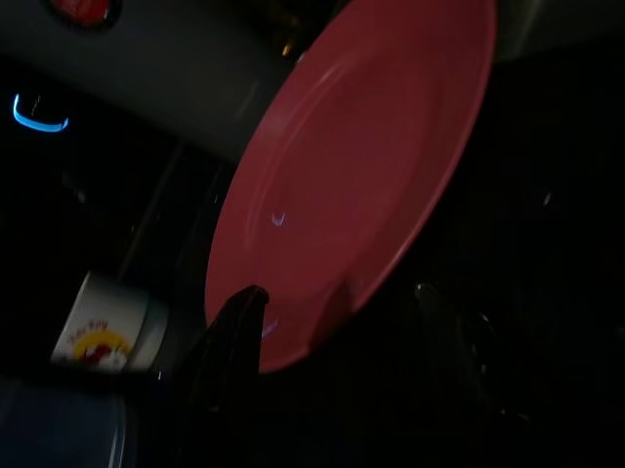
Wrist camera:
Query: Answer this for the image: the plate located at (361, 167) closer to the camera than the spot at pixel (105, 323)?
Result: yep
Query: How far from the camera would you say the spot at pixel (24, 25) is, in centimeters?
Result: 26.7 centimeters
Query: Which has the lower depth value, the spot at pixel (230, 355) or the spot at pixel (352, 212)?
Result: the spot at pixel (230, 355)
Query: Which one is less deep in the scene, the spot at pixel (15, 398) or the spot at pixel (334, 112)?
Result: the spot at pixel (334, 112)
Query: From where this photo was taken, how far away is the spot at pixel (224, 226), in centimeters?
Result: 28.6 centimeters
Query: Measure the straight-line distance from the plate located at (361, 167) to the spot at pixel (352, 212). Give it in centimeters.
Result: 2.7 centimeters
